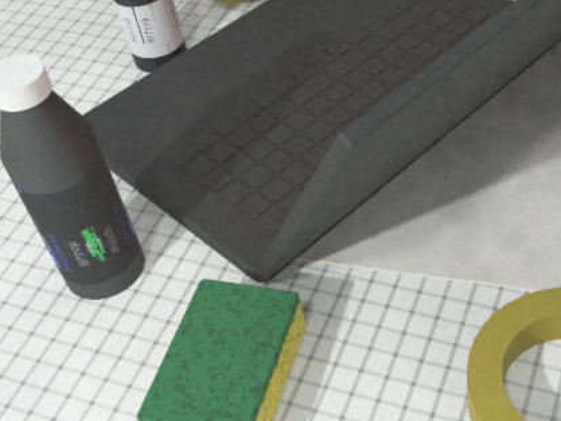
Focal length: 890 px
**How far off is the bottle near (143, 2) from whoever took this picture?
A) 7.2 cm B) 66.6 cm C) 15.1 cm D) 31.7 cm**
B

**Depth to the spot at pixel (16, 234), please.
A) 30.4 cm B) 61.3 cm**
B

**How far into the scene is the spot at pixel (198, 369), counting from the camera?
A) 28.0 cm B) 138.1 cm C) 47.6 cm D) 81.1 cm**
C

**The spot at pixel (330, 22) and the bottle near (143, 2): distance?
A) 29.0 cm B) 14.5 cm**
B

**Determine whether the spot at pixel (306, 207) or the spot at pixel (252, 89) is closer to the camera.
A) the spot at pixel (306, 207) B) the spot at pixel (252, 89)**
A

